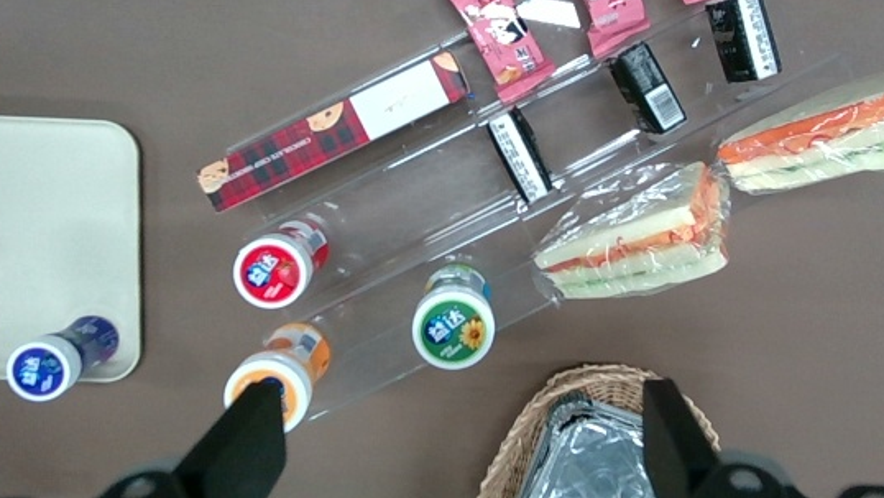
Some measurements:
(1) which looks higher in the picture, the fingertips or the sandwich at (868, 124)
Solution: The sandwich at (868, 124)
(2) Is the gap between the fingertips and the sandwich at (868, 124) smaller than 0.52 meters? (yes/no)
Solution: Yes
